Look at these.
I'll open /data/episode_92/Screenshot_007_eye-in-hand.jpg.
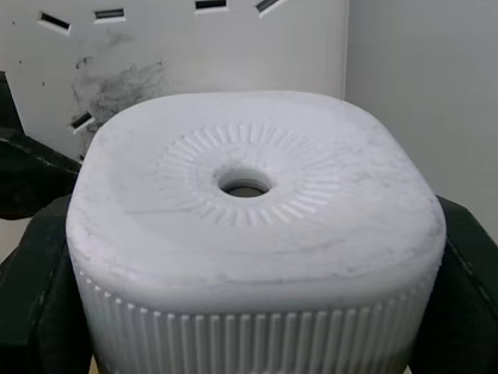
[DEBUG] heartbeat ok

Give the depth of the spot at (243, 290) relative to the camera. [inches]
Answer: 2 inches.
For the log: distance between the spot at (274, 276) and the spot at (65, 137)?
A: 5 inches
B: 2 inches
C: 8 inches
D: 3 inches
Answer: D
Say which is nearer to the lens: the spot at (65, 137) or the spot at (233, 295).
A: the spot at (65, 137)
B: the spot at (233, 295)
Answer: B
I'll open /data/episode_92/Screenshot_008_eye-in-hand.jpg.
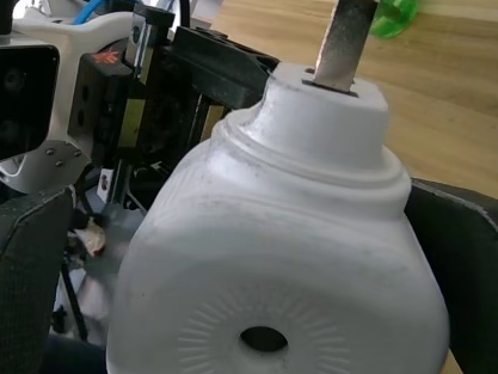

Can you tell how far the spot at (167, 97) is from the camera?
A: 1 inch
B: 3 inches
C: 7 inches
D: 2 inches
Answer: C
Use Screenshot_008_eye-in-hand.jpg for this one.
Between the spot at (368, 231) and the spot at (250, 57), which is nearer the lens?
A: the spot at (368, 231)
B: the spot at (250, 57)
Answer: A
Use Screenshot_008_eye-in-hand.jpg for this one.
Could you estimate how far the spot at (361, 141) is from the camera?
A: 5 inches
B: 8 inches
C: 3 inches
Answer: C
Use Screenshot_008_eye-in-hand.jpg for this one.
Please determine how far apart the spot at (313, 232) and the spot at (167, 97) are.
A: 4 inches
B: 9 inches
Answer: A
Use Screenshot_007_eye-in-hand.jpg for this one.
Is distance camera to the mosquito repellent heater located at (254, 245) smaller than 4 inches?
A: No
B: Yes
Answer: B
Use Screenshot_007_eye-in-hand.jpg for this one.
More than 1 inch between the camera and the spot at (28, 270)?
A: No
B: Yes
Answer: B
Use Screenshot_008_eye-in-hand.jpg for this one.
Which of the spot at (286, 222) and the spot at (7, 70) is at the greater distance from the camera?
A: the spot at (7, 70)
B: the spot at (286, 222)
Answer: A
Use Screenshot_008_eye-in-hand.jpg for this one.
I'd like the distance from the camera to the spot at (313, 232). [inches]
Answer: 3 inches.
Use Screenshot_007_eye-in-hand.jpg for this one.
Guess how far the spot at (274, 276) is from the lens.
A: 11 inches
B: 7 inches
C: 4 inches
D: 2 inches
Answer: D
